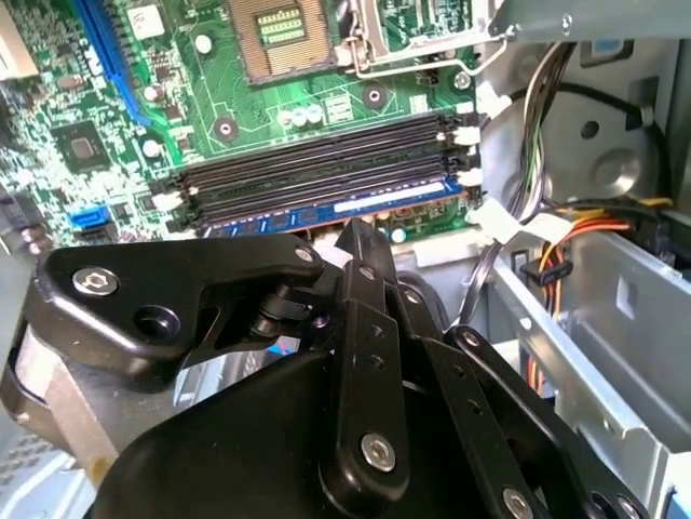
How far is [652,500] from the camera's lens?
13.4 cm

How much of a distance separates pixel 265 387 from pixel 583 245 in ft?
0.708

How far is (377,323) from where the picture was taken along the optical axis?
9.6cm

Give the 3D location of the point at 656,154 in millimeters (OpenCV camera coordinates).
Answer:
(176, -59, 238)

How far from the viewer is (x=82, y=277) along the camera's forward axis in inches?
2.66

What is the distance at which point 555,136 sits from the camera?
232 millimetres

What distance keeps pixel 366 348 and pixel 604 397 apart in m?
0.104

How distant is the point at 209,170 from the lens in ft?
0.702

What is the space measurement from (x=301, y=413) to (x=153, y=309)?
30 mm

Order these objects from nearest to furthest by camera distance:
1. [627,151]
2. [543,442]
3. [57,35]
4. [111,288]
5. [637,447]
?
1. [111,288]
2. [543,442]
3. [637,447]
4. [57,35]
5. [627,151]

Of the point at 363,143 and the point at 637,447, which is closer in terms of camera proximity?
the point at 637,447

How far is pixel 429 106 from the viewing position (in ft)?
0.694

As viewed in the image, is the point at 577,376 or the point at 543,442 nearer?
the point at 543,442

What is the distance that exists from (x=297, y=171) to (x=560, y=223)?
13.4 cm

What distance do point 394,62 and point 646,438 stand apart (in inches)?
6.95

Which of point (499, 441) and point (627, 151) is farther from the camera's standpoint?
point (627, 151)

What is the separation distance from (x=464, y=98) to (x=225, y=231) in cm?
13.6

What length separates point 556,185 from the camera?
0.245 metres

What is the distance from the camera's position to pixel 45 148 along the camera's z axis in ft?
0.683

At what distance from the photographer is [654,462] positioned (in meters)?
0.129

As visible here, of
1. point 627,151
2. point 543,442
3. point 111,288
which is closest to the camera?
point 111,288

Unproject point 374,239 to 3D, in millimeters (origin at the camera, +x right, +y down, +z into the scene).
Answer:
(11, -7, 152)

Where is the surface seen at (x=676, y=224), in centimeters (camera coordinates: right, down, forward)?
(15.8, -1.6, 20.1)
